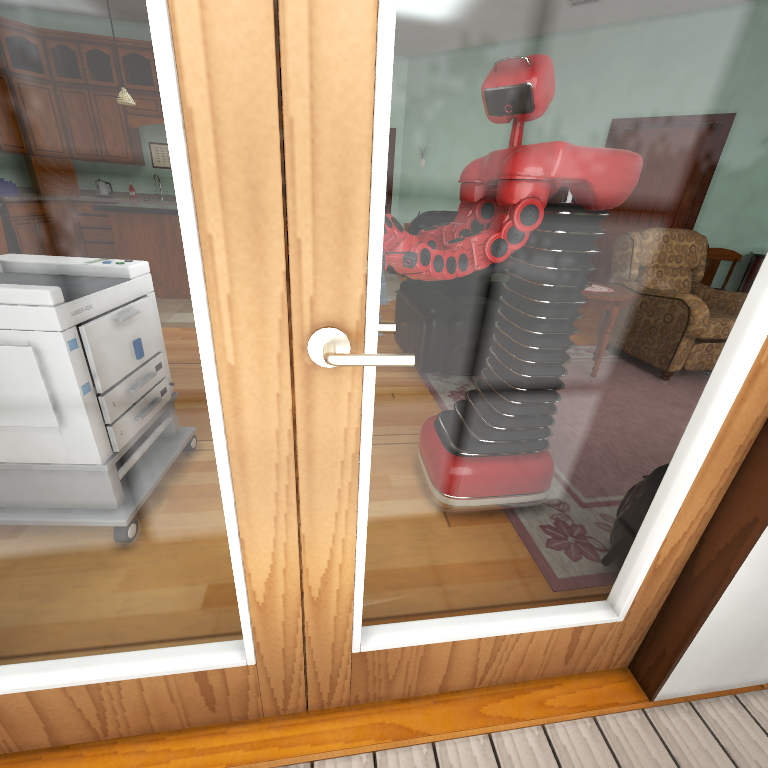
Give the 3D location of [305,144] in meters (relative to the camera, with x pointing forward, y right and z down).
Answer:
(0.438, -0.088, -0.270)

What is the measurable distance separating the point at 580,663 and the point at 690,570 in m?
0.386

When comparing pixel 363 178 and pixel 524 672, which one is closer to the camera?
pixel 363 178

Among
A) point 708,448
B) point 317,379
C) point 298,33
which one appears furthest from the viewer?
point 708,448

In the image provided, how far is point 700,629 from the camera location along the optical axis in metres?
0.888

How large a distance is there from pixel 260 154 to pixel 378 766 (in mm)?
1203

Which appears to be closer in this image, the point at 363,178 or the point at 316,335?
the point at 363,178

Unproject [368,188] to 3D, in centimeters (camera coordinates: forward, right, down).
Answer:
(46.6, -1.9, -23.5)

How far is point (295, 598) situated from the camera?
0.759 meters

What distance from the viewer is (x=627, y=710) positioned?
99.3 centimetres

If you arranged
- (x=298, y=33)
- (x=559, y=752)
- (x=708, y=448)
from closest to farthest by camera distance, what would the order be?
1. (x=298, y=33)
2. (x=708, y=448)
3. (x=559, y=752)

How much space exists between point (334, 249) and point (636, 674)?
134.0 centimetres

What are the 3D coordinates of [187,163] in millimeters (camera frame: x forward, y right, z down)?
(427, -216, -243)

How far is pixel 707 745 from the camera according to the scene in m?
0.942

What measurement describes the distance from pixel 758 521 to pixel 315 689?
100.3 cm

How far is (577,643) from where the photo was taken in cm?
98.4

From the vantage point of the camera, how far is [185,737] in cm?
88.7

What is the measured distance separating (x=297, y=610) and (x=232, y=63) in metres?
0.867

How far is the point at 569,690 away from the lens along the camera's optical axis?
40.23 inches

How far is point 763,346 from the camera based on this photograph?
0.658 m

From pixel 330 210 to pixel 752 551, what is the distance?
1023 mm

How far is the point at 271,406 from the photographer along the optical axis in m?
0.572
